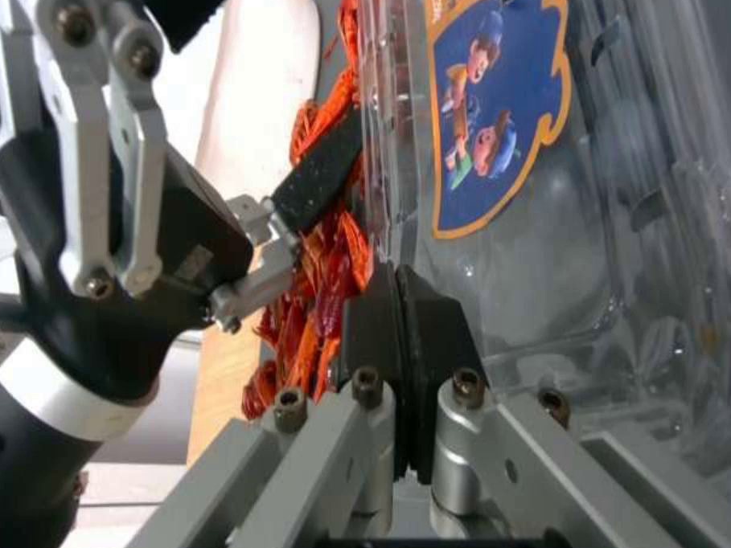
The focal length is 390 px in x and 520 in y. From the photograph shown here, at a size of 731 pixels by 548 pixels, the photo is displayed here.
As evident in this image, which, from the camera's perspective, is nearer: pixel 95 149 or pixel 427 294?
pixel 95 149

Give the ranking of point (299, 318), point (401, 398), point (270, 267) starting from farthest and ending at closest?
point (299, 318), point (270, 267), point (401, 398)

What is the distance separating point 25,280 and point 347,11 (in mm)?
205

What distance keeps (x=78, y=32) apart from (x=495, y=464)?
0.318ft

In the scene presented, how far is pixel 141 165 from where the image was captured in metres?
0.081

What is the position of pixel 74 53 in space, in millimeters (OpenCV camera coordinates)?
(-51, -29, 67)

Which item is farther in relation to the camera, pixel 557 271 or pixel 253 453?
pixel 557 271

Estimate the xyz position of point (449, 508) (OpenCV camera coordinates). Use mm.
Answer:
(20, 41, 92)

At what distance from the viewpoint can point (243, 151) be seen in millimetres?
314

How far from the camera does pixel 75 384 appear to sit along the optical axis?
10.5 cm

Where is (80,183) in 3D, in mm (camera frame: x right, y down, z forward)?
(-54, -13, 73)

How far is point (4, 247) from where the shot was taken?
0.352ft

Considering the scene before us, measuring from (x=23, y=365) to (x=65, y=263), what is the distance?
0.112ft

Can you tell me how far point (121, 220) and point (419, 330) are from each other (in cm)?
7.7

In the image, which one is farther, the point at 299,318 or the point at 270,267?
the point at 299,318

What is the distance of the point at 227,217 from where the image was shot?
0.453ft

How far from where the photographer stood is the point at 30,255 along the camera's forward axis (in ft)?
0.293

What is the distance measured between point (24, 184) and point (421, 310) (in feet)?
0.322

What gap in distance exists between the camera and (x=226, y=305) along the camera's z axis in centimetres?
14.7

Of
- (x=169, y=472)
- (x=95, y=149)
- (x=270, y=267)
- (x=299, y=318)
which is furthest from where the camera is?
(x=169, y=472)

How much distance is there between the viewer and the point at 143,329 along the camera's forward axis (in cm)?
12.0

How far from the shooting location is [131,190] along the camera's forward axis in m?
0.086

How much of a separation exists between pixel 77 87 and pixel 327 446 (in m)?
0.064
